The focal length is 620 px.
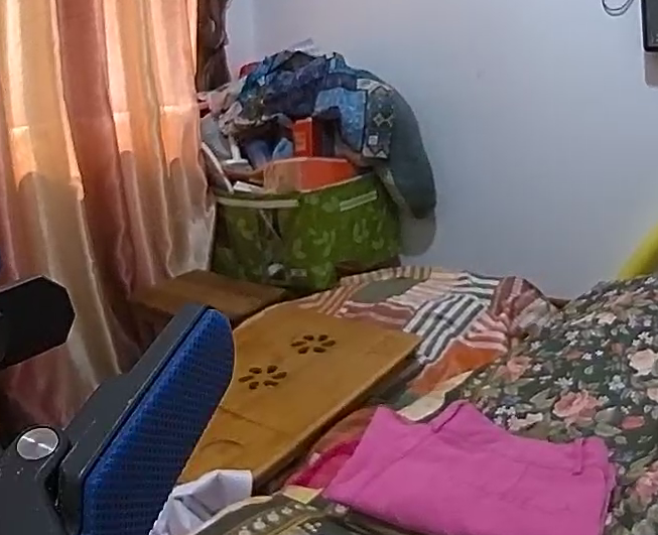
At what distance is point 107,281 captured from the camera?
5.905ft

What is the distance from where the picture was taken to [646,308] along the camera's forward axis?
842mm

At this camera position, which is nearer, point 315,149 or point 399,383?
point 399,383

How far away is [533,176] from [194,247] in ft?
3.519

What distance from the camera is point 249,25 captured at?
7.656 feet

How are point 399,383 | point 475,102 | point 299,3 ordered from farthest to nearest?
1. point 299,3
2. point 475,102
3. point 399,383

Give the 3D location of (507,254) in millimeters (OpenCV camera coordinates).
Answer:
(554, -36, 1898)

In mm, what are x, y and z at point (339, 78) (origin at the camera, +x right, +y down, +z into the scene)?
(21, -572, 1848)

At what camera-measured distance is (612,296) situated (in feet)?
3.128

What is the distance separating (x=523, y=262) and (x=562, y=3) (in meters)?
0.799

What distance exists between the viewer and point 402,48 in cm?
191.8

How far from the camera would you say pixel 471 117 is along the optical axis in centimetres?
183.1

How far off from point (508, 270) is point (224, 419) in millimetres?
1253

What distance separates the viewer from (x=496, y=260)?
6.331ft

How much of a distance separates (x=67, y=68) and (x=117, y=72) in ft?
0.595

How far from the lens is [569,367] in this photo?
0.809 m

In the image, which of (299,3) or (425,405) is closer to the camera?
(425,405)

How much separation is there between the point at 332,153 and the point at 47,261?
3.049 feet

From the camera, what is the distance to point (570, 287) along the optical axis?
1.786 meters

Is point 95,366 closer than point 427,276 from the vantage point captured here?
No

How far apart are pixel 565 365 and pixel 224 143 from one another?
1.539m

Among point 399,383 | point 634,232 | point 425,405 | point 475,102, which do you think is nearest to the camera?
point 425,405

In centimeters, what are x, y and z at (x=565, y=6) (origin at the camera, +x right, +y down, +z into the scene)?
(64.3, -72.0, 152.7)
